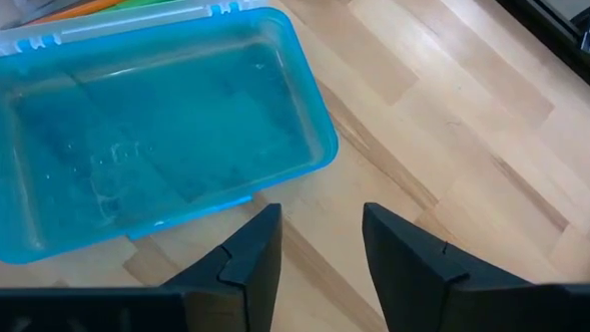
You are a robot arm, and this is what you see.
I need to know: is the point at <25, 157> nearer the camera than the point at <249, 328> is? True or false?
false
I need to know: is the point at <586, 287> nearer the camera than the translucent turquoise lid seen at <151, 136> is? True or false?
true
I need to know: is the point at <70, 199> nearer the camera than the point at <248, 41> is? True or false?
true
Judge whether the point at <92, 171> lies more than 100 mm away from the camera. True or false?
true
How far does the point at <28, 202> lie from the point of view of this shot? No need to be exact. Reply in plain English.
215 mm from the camera.
